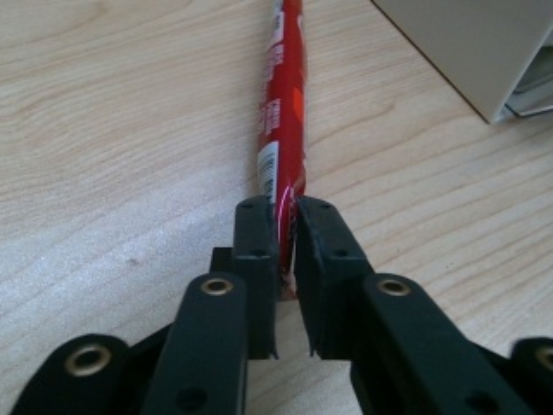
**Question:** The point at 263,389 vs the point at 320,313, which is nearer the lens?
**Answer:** the point at 320,313

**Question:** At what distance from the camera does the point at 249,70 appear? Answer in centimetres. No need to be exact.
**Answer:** approximately 16 cm

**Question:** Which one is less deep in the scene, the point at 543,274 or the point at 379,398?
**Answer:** the point at 379,398

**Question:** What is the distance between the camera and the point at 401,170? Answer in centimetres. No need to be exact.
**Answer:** approximately 15 cm

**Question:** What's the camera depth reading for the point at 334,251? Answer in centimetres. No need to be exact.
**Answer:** approximately 8 cm

